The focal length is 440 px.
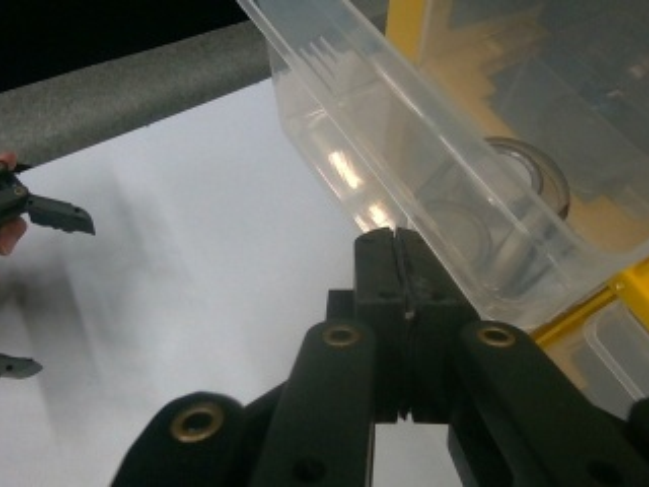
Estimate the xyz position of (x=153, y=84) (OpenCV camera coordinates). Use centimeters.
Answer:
(-53.3, -49.7, 139.7)

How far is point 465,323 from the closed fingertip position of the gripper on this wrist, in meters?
0.033

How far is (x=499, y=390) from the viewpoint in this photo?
0.195ft

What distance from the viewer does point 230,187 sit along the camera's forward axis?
0.420 m

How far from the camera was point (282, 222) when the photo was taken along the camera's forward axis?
1.317ft

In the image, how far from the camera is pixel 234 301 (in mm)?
367

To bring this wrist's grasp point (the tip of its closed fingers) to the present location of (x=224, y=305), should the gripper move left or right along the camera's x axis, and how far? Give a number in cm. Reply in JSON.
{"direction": "left", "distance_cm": 9.7}

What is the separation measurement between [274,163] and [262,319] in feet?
0.518

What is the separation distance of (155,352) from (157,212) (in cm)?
13.0

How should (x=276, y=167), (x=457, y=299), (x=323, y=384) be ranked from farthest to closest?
(x=276, y=167) > (x=457, y=299) > (x=323, y=384)

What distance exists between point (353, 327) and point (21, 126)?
5.089 feet

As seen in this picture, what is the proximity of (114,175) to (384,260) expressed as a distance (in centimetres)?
39.8

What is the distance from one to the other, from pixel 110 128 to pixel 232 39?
48.9 cm

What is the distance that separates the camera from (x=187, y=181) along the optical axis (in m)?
0.425

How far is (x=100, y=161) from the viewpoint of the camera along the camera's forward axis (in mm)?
439

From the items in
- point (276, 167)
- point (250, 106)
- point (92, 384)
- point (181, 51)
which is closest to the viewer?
point (92, 384)

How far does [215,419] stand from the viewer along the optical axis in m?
0.059

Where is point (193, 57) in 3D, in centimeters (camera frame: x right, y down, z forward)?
(-42.0, -59.9, 143.9)

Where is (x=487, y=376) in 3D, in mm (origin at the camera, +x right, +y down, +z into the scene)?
(24, 19, 63)

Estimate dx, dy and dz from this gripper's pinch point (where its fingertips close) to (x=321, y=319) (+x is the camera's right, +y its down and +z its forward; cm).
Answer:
(-1.7, 5.3, 24.6)

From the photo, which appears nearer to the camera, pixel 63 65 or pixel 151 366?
pixel 151 366

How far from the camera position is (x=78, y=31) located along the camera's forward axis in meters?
1.193

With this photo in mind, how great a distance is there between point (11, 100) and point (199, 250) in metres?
1.318

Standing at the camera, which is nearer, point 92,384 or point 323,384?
point 323,384

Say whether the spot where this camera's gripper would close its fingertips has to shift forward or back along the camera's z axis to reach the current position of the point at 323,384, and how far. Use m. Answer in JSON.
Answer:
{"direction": "back", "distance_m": 0.050}

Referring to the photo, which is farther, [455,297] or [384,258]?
[384,258]

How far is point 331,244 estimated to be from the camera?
39.0cm
